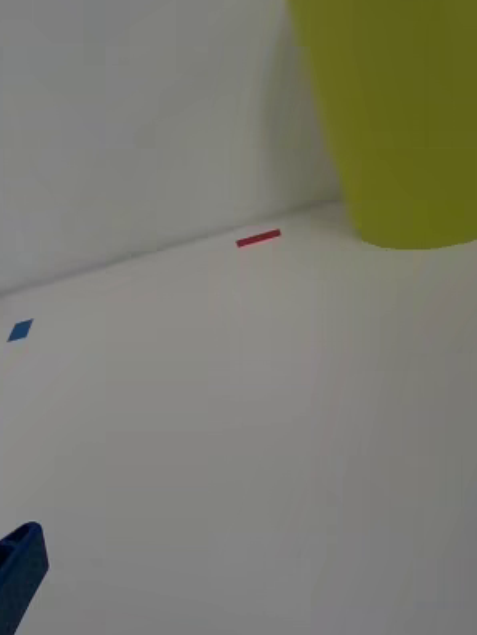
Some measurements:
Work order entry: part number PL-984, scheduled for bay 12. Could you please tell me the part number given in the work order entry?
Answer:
PL-984
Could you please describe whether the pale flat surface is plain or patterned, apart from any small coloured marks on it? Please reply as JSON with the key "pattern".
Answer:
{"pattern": "plain"}
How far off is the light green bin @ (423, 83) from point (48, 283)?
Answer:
0.439 m
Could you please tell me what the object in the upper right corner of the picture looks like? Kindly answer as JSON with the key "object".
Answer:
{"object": "yellow-green tapered container, like a bin or cup"}
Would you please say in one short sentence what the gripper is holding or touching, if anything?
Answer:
The gripper does not appear to be holding or touching anything.
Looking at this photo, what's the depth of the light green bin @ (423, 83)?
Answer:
0.443 m
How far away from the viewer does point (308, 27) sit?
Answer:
0.464 m
